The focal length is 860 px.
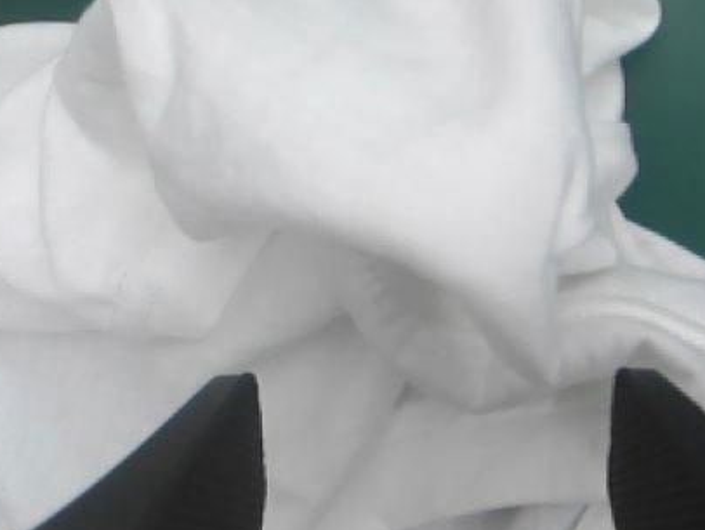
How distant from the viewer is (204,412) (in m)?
0.108

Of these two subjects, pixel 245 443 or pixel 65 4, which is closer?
pixel 245 443

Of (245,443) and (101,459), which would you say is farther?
(101,459)

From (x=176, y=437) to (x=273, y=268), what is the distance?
0.285 feet

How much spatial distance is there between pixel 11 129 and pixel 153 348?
5.8 cm

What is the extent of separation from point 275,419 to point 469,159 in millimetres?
92

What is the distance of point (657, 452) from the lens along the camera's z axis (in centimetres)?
9.9

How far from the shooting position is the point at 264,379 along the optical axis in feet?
0.648

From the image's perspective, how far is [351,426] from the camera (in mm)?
194

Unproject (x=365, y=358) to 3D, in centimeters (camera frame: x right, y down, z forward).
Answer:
(0.3, 2.1, 19.0)

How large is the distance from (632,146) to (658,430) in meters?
0.082

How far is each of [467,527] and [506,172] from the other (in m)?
0.094

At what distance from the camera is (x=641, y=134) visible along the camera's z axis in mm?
171

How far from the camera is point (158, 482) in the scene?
9.2cm

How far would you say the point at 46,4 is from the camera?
0.209 m

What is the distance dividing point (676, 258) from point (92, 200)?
0.393ft

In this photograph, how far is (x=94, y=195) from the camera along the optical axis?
0.185 m

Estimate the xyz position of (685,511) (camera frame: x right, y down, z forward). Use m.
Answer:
(0.035, 0.026, 0.091)

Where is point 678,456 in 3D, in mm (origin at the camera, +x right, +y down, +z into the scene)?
(35, 21, 92)

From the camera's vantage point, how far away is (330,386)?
0.194 m

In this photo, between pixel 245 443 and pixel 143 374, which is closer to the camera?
pixel 245 443
